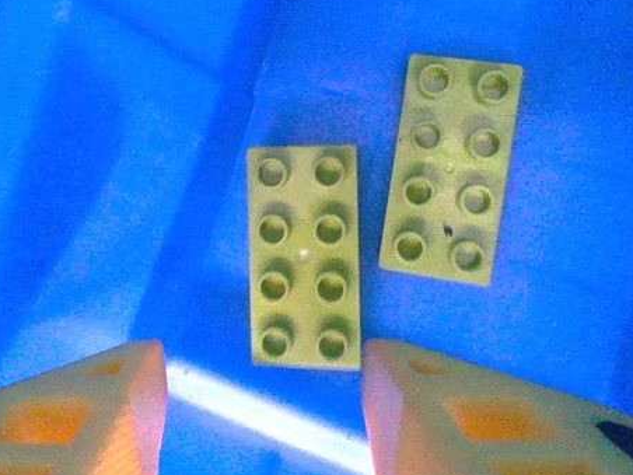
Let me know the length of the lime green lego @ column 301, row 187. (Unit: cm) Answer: 6.3
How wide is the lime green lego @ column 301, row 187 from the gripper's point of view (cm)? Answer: 3.1
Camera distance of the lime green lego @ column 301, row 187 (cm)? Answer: 15.7
